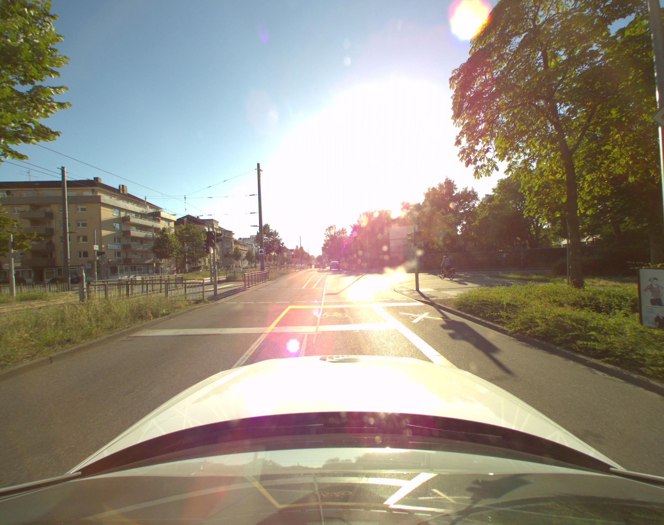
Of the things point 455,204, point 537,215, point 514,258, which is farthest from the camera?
point 455,204

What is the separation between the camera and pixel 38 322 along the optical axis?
19.2 ft

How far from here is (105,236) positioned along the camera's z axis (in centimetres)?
4581

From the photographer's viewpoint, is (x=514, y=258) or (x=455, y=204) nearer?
(x=514, y=258)

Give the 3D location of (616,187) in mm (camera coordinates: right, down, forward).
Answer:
(14836, -3837, 13147)

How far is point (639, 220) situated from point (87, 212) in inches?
2710

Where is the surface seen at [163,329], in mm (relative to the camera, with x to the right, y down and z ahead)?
(-4203, 1629, 6021)

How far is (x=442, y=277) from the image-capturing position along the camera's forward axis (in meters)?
21.8

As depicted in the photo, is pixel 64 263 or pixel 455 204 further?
pixel 455 204

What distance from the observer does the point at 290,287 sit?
15993 millimetres

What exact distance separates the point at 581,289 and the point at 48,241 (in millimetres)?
71276

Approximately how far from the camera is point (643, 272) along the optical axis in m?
3.69

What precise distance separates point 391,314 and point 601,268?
57.4 ft

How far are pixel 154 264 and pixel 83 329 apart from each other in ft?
173

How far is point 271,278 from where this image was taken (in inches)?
929

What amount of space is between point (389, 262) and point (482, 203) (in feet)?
117

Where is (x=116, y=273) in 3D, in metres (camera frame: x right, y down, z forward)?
(-42.84, 2.39, 48.27)

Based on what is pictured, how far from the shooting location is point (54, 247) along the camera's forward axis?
44398mm

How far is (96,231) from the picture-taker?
147ft

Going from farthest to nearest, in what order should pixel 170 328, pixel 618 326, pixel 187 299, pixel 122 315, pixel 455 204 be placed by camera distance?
pixel 455 204 > pixel 187 299 > pixel 122 315 > pixel 170 328 > pixel 618 326

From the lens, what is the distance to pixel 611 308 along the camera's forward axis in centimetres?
464

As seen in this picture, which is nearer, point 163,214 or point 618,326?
point 618,326

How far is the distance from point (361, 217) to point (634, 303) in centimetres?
7258
